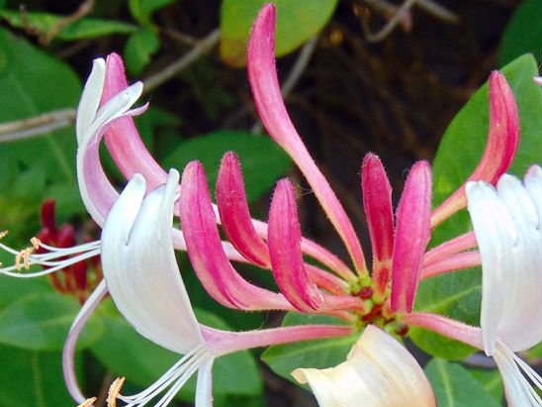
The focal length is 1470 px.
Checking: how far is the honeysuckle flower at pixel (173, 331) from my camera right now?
~166 mm
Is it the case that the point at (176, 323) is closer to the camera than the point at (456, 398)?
Yep
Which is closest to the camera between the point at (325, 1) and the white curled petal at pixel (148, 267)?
The white curled petal at pixel (148, 267)
